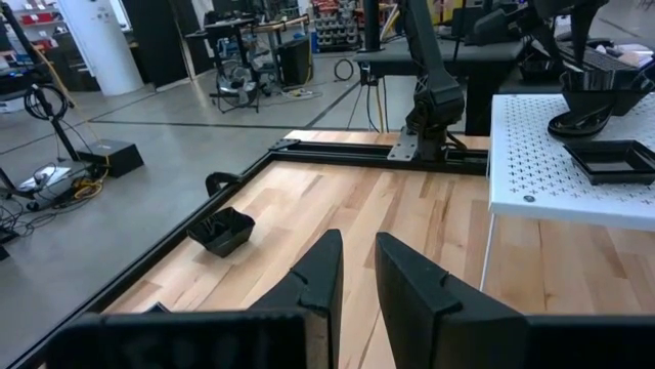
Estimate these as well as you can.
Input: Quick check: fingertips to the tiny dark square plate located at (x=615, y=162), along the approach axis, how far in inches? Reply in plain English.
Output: Measured along the approach axis, the fingertips are short of the tiny dark square plate located at (x=615, y=162) by 8.0 in.
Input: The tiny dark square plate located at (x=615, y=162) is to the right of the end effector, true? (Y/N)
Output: Y.
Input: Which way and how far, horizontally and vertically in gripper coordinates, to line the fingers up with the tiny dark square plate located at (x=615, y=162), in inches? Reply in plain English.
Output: Aligning the claw with the tiny dark square plate located at (x=615, y=162) in the gripper's own frame takes 10.1 in right and 1.1 in down.
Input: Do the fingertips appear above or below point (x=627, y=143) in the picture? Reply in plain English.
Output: The fingertips appear below point (x=627, y=143) in the picture.
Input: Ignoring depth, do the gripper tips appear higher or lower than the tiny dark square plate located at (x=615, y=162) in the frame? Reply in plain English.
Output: The gripper tips are lower in the frame.
